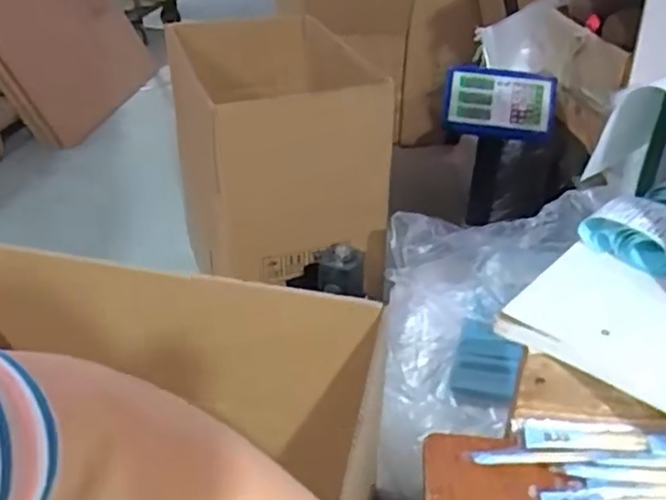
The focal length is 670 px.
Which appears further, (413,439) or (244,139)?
(244,139)

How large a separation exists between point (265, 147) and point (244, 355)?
0.674 meters

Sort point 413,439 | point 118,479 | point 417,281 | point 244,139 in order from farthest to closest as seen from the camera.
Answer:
point 244,139
point 417,281
point 413,439
point 118,479

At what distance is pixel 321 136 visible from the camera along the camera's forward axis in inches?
51.15

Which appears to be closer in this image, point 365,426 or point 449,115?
point 365,426

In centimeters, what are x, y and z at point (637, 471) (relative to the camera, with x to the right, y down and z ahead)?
(24.9, 18.1, 55.8)

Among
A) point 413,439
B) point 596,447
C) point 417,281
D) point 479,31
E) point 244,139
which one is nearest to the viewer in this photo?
point 596,447

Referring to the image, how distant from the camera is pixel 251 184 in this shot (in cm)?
141.5

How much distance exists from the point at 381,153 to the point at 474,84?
280 millimetres

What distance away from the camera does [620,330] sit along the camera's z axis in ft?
1.816

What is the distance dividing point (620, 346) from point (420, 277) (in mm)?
573

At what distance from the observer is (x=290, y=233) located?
152.9cm

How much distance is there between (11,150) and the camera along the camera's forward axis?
7.508ft

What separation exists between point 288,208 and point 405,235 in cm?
37.2

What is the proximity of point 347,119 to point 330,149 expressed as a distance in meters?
0.087

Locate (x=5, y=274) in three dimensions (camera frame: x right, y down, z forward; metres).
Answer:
(-0.362, 0.027, 0.744)

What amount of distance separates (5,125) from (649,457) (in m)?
2.193

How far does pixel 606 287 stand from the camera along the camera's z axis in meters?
0.592

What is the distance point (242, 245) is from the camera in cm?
155.9

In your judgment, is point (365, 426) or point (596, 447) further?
point (365, 426)

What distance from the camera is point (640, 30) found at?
47.25 inches

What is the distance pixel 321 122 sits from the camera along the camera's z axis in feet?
4.160

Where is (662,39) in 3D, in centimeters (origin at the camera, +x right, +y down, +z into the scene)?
(61.1, -38.9, 122.9)
